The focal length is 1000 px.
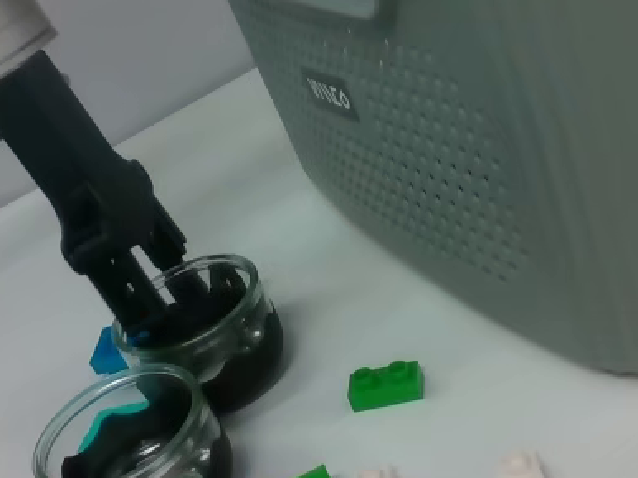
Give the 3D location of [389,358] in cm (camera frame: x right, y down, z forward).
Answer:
(3.2, 5.5, 46.2)

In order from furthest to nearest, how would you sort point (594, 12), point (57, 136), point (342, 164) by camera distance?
point (342, 164) > point (57, 136) > point (594, 12)

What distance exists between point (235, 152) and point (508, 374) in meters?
0.36

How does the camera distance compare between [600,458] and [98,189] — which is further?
[98,189]

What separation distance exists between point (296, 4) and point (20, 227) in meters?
0.41

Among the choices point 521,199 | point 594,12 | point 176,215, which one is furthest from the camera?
point 176,215

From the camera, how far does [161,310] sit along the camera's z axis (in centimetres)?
46.0

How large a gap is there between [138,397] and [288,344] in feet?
0.29

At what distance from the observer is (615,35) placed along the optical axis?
12.03 inches

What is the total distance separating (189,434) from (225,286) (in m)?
0.12

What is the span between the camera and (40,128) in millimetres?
417

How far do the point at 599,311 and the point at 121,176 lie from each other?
0.21 meters

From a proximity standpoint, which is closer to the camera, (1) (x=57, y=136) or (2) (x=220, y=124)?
(1) (x=57, y=136)

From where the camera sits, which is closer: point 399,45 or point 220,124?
point 399,45

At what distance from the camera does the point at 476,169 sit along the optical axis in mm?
378

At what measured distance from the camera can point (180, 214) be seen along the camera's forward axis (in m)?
0.68

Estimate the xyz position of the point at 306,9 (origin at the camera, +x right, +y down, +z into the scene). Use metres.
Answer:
(-0.005, -0.100, 0.435)

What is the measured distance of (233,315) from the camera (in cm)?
45.2

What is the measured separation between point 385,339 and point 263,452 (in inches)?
3.16

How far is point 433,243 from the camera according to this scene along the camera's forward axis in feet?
1.49

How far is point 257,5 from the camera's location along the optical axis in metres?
0.51

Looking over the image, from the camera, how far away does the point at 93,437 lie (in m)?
0.44

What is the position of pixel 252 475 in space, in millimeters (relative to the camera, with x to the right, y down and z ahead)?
(-29, 102, 430)
